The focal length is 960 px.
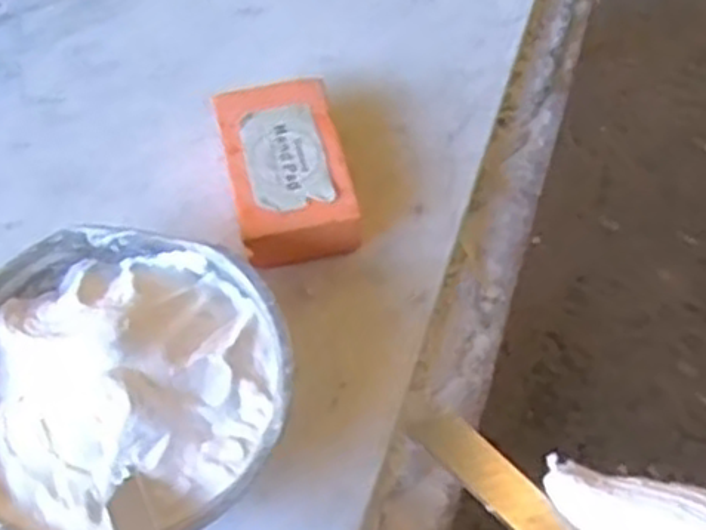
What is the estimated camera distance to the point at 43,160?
0.506 metres

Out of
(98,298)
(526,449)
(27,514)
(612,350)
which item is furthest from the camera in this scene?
(612,350)

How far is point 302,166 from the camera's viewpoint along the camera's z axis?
0.465m

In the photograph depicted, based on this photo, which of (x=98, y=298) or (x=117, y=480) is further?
(x=98, y=298)

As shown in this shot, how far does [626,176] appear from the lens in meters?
1.438

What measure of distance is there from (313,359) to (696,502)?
7.25 inches

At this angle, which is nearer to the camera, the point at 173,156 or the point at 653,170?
the point at 173,156

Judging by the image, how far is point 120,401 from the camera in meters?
0.375

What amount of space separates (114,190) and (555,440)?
0.858 m

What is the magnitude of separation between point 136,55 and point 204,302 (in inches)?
7.51

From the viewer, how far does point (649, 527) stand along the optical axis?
319mm

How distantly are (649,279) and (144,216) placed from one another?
1040 mm

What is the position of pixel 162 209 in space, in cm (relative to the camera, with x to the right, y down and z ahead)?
(-9.7, -2.8, 48.4)

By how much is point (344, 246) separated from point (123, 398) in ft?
0.447

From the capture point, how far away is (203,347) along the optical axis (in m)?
0.397

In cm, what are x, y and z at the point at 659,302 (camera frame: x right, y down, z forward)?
(43.0, 5.3, 136.3)

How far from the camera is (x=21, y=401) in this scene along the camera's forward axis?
0.388 m

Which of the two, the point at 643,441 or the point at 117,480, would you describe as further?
the point at 643,441

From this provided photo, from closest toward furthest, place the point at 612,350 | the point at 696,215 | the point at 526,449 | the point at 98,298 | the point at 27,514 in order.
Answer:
the point at 27,514, the point at 98,298, the point at 526,449, the point at 612,350, the point at 696,215

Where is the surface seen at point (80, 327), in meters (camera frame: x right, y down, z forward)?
(-0.113, 0.026, 0.394)

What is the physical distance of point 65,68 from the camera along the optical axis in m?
0.534

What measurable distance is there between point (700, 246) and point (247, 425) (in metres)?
1.190

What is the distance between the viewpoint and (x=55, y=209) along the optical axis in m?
0.488
